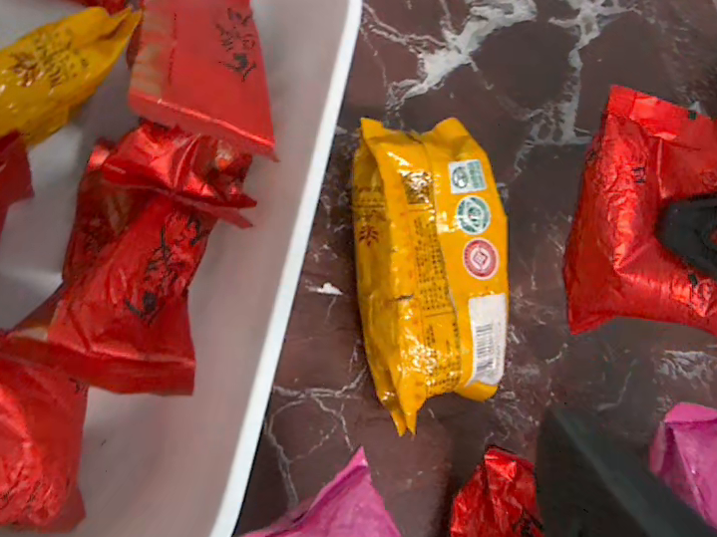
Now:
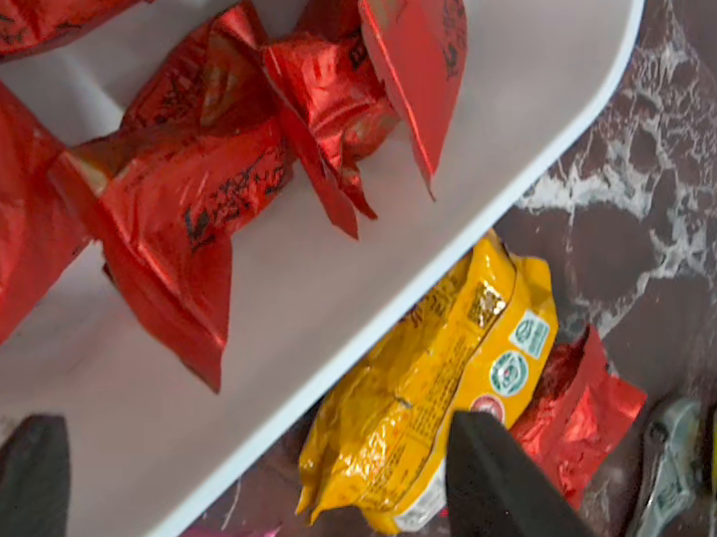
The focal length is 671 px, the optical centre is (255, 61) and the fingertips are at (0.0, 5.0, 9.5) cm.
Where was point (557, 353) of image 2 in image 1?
[520, 167]
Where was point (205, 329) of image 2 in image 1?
[175, 363]
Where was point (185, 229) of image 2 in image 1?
[132, 314]
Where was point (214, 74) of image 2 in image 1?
[108, 202]
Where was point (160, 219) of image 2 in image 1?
[101, 323]
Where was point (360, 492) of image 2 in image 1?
[426, 382]
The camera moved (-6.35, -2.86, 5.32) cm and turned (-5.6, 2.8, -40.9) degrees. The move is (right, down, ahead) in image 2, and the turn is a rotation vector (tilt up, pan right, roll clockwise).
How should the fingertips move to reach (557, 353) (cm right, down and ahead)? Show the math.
In image 1: (520, 167)
Lens distortion: small
With the camera's turn undone = (520, 167) rotated by (5.6, -2.8, 40.9) degrees = (374, 236)
Shift in x = 374 - 557 = -183 px
Pixels from centre = 374 - 255 = 119 px
Depth = (focal length * move right - pixels from centre * move ahead) / shift = (671 * (-6.35) - 119 * 5.32) / (-183) = (-4260.85 - 633.08) / (-183) = -4893.93 / (-183) = 26.7 cm
Right of the camera: about 12.1 cm
Down from the camera: about 10.9 cm
Offset = (right, down, depth) - fingertips = (12.1, 10.9, 26.7) - (0.0, 5.0, 9.5) = (12.1, 5.9, 17.2) cm
Would the fingertips close on that exact spot? no
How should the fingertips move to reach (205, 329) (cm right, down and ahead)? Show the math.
In image 1: (175, 363)
Lens distortion: small
With the camera's turn undone = (175, 363) rotated by (5.6, -2.8, 40.9) degrees = (-6, 163)
Shift in x = -6 - 205 = -211 px
Pixels from centre = -6 - 255 = -261 px
Depth = (focal length * move right - pixels from centre * move ahead) / shift = (671 * (-6.35) - (-261) * 5.32) / (-211) = (-4260.85 - (-1388.52)) / (-211) = -2872.33 / (-211) = 13.6 cm
Right of the camera: about -1.0 cm
Down from the camera: about 5.1 cm
Offset = (right, down, depth) - fingertips = (-1.0, 5.1, 13.6) - (0.0, 5.0, 9.5) = (-1.0, 0.1, 4.1) cm
Would the fingertips close on that exact spot? no
